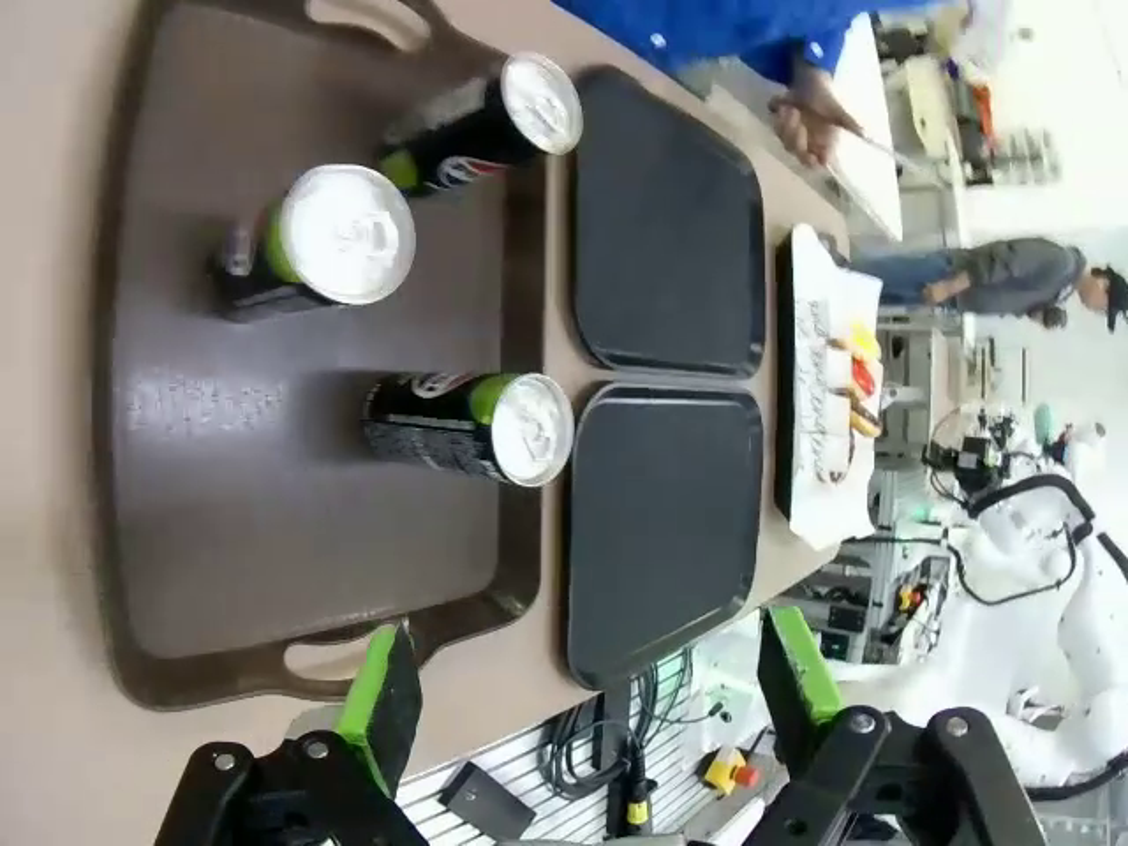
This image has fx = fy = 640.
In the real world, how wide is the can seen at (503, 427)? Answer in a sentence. I'd put it at 4.7 centimetres.
